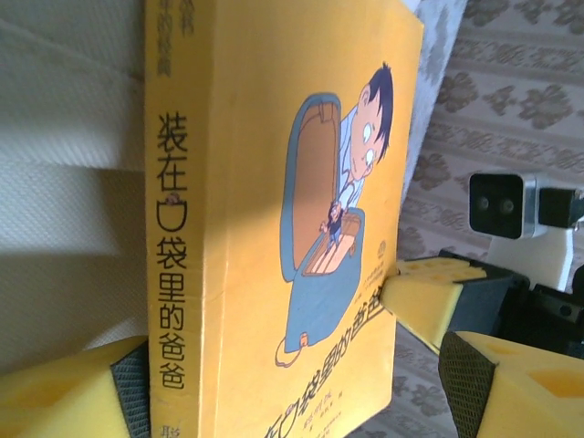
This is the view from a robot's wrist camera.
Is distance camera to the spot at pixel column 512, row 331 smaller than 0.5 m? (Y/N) Y
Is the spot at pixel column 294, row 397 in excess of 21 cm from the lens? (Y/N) N
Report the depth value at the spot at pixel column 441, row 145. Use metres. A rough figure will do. 0.63 m
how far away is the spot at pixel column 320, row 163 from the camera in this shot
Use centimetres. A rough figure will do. 10 cm
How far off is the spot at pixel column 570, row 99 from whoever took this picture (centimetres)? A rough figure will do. 54 cm
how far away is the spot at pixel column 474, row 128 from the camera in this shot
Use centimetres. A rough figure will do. 60 cm
